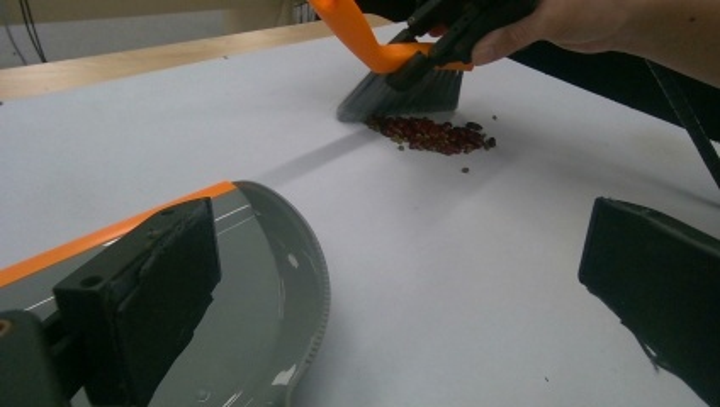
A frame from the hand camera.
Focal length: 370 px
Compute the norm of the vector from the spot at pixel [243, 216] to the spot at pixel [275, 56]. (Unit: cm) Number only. 27.7
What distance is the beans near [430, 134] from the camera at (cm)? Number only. 35.8
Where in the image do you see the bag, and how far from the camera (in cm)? bag not visible
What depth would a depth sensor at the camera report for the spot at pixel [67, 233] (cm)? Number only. 20.5
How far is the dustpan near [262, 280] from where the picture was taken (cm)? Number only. 20.5
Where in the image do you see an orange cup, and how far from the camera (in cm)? no orange cup in this image
